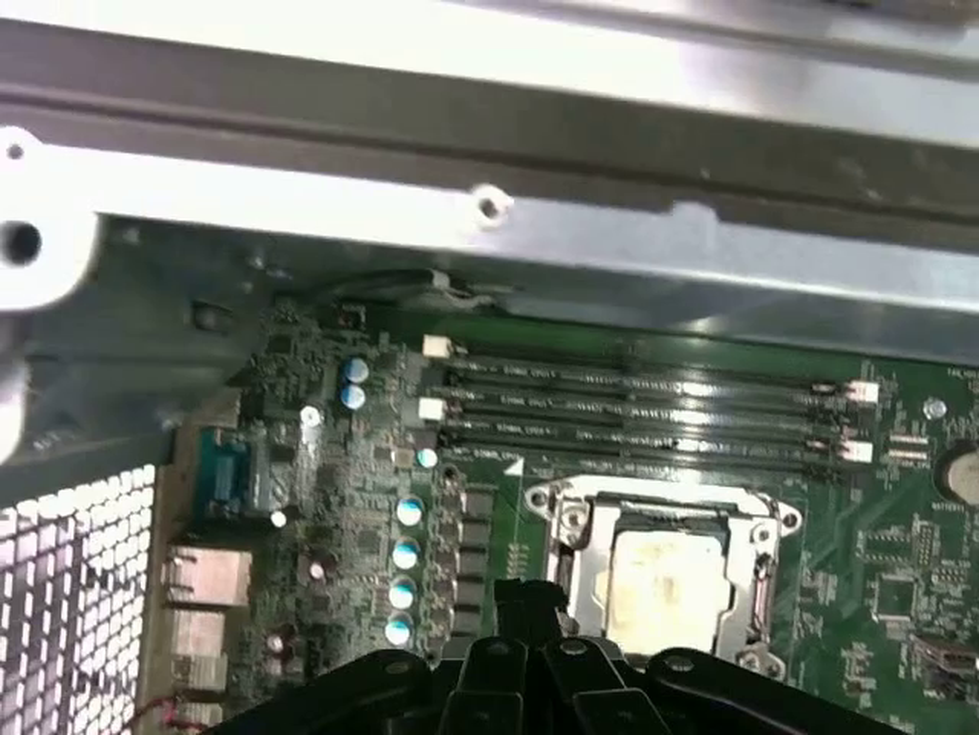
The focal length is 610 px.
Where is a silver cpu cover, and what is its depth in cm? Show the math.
Pixel: (664, 565)
Opposite edges: (549, 556), (773, 583)
Size in pixels = √((773 - 549)² + (583 - 556)²) = 226 px
Real size ≈ 8.1 cm
Distance from the camera = focal length · real size / size in pixels = 610 · 8.1 / 226 = 21.9 cm
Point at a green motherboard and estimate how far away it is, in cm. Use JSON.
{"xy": [403, 432], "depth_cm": 21.4}
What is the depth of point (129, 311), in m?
0.100
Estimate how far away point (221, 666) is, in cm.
19.7
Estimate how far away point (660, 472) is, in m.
0.219
